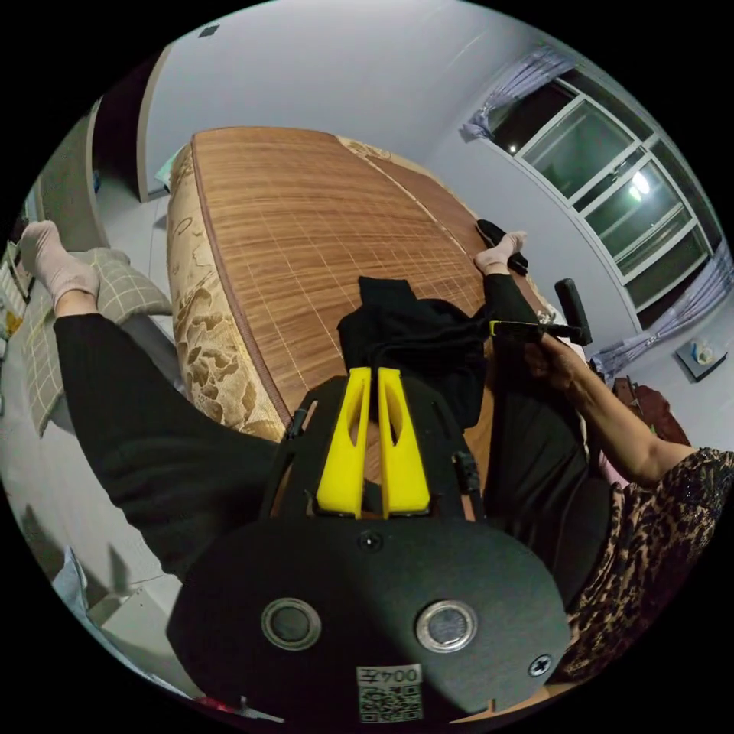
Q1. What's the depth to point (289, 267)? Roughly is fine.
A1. The camera is 15 inches from point (289, 267).

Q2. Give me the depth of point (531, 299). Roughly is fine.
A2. Looks like 43 inches.

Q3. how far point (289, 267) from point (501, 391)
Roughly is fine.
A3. Best guess: 24 inches.

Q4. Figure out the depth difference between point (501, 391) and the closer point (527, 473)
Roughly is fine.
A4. Depth difference is 7 inches.

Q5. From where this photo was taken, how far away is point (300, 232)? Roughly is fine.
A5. The camera is 17 inches from point (300, 232).

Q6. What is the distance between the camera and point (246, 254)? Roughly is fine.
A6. It's roughly 14 inches from the lens.

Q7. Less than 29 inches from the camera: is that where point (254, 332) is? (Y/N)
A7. Y.

